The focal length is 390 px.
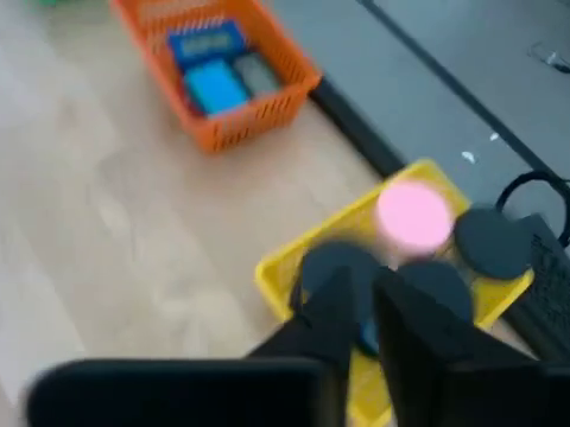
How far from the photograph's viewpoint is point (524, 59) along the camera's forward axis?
5.548ft

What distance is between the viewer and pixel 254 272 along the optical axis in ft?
0.959

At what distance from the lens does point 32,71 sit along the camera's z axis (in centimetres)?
35.9

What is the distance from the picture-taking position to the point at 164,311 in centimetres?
27.6

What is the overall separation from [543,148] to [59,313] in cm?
171.5

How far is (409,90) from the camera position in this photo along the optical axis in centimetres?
153.7

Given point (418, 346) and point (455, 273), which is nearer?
point (418, 346)

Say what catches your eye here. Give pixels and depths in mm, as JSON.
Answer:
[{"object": "yellow tray", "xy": [328, 239], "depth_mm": 203}]

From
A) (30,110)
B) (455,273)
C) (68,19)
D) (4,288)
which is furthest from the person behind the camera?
(68,19)

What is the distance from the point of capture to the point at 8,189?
1.012ft

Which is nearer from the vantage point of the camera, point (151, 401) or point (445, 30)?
point (151, 401)

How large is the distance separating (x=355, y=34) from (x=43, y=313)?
1689mm

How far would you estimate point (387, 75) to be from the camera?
156.4 centimetres

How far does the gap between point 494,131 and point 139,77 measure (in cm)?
149.5

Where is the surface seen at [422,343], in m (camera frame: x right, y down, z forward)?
(0.024, 0.023, 0.066)

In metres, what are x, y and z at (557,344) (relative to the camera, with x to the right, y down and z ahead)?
(0.200, 0.097, 0.262)

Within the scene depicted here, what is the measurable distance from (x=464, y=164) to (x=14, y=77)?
54.42 inches

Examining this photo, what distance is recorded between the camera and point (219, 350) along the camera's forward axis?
0.267 meters
